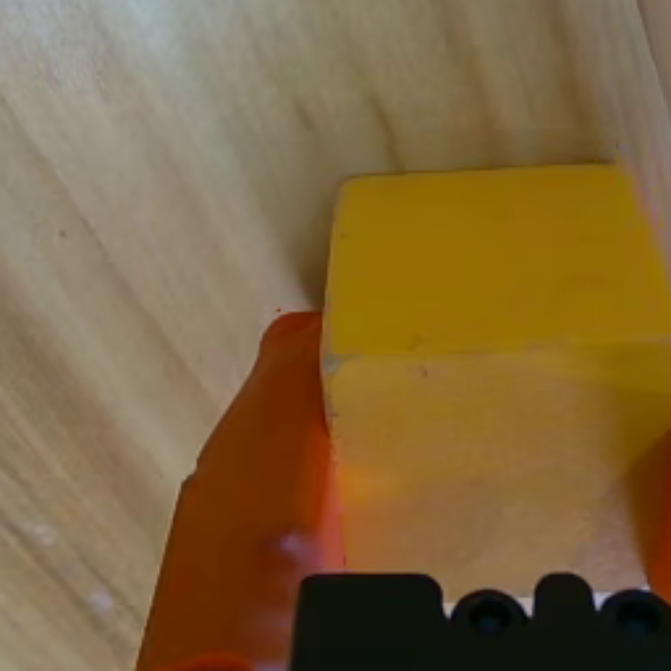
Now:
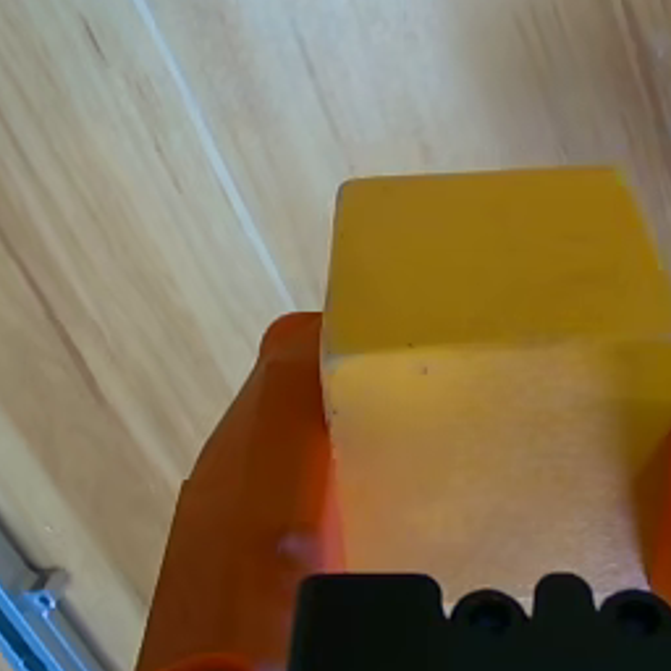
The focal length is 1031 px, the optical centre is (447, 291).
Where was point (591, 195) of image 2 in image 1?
moved
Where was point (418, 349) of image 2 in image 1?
moved
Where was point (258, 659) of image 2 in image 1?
on the gripper
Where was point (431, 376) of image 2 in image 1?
moved
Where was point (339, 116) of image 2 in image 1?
out of view
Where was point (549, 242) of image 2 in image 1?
moved
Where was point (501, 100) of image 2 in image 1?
out of view
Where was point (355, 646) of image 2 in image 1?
on the gripper
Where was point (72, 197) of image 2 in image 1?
out of view
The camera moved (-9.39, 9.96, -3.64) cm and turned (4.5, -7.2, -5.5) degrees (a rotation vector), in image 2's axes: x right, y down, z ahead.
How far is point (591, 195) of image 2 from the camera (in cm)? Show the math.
Match in image 1: it moved, so can't triangulate
Depth: about 13.6 cm
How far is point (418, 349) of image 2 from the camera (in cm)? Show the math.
Match in image 1: it moved, so can't triangulate
Depth: about 11.4 cm
